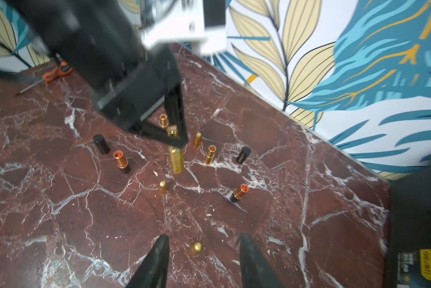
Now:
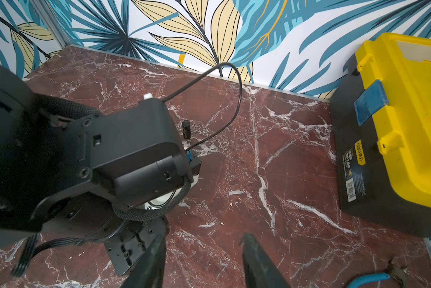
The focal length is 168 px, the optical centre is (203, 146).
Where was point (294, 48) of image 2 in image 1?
[376, 118]
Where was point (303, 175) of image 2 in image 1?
[347, 253]
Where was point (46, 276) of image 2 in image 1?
[82, 245]
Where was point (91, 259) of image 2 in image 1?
[125, 247]
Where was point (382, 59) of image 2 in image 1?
out of view
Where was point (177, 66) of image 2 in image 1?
[243, 84]
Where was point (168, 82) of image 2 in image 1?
[233, 97]
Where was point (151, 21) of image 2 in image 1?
[238, 34]
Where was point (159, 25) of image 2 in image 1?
[245, 41]
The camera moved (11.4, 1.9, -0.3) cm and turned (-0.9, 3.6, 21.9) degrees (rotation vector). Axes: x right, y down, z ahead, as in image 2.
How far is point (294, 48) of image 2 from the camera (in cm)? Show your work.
Same point in image 1: (376, 118)
Lens distortion: small, but non-square pixels can throw off triangulation
Estimated depth ≈ 46.8 cm
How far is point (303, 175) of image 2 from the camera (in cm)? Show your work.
Same point in image 1: (347, 253)
Lens distortion: small, but non-square pixels can throw off triangulation
Estimated depth ≈ 38.5 cm
